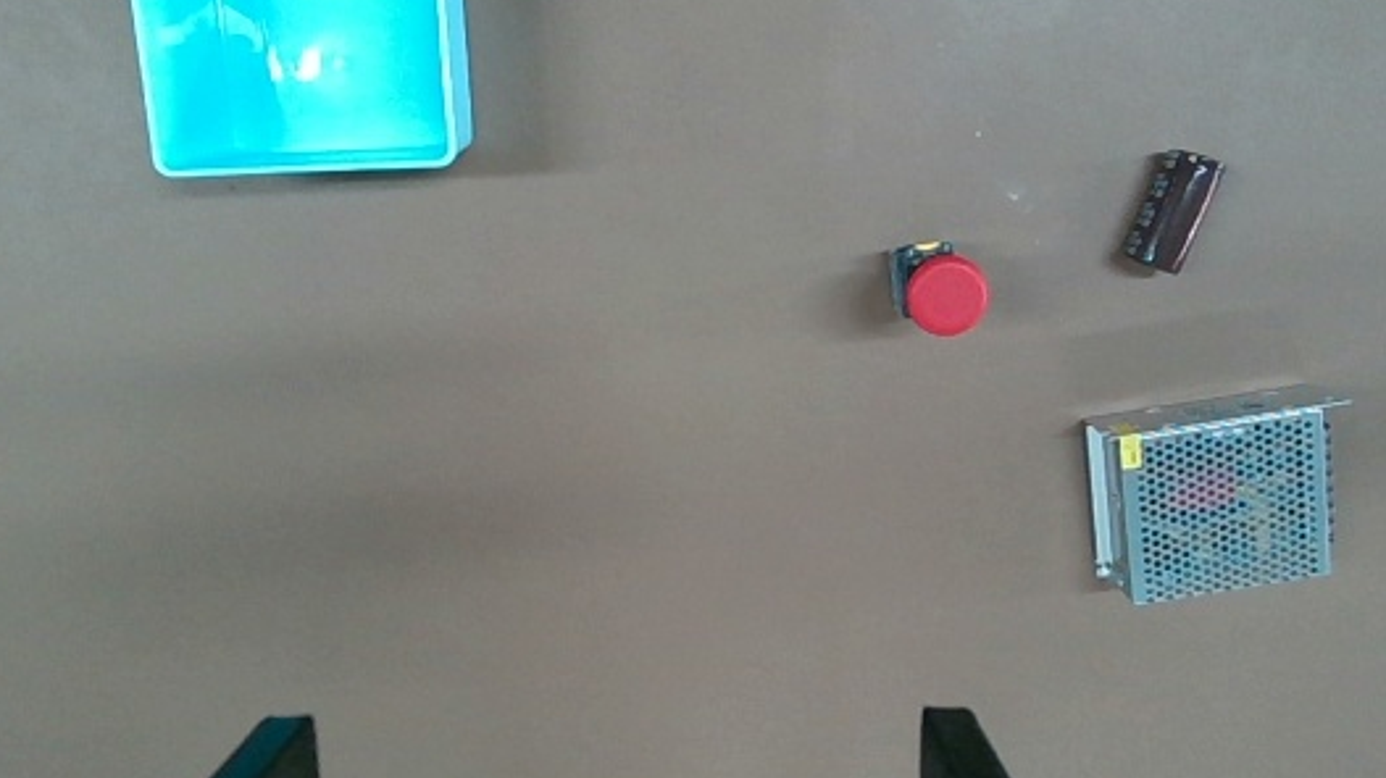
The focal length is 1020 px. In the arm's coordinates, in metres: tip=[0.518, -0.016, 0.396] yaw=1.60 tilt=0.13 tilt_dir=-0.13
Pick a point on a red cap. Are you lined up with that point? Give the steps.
Red cap: pixel (948, 298)
Where the gripper would land: (684, 306)
Offset right in the image ≈ 0.127 m
Offset up in the image ≈ 0.014 m
Image right, in the arm's axes = (cos(yaw), sin(yaw)) = (cos(1.60), sin(1.60)) = (-0.029, 1.000)
Image up, in the arm's axes = (-sin(yaw), cos(yaw)) = (-1.000, -0.029)
Move = offset right * image right + offset up * image up = 0.127 * (-0.029, 1.000) + 0.014 * (-1.000, -0.029) = (-0.018, 0.127) m
Goal = tip + move = (0.518, -0.016) + (-0.018, 0.127) = (0.500, 0.111) m
Length of the move = sqrt((-0.018)^2 + 0.127^2) = 0.128 m
Lined up (within 0.02 m)? 0.128 >= 0.02, so no
